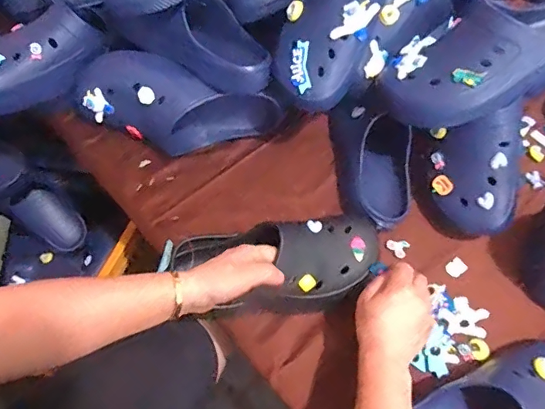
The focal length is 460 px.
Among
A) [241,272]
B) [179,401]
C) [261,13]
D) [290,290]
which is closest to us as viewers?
[241,272]

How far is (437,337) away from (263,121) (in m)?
0.37

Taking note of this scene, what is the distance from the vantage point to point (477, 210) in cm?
63.2

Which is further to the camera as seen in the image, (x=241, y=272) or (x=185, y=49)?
(x=185, y=49)

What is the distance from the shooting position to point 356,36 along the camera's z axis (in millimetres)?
549

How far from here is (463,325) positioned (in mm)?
614

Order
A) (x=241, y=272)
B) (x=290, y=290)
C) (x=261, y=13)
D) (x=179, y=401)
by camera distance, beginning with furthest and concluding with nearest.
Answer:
(x=179, y=401)
(x=261, y=13)
(x=290, y=290)
(x=241, y=272)

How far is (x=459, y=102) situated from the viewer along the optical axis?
1.888ft

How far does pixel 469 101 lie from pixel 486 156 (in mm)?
82

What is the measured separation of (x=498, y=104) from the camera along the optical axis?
0.58 m

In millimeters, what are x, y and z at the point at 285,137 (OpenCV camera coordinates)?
(17, -103, 712)

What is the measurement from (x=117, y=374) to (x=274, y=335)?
29.5cm

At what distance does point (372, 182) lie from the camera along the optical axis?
26.17 inches

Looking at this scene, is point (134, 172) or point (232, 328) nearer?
point (232, 328)

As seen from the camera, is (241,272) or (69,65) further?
(69,65)

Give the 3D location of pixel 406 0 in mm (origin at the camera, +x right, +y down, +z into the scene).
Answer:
(169, -262, 608)

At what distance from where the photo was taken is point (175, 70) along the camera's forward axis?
59.9 cm

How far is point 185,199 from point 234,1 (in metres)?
0.28

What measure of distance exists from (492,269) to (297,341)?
0.963 ft

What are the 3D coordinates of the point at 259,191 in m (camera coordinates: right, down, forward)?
(-0.022, -0.020, 0.686)

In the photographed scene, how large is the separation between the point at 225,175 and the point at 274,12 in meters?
0.24

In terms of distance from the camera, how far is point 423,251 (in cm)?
66.8

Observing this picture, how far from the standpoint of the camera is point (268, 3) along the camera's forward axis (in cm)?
61.6
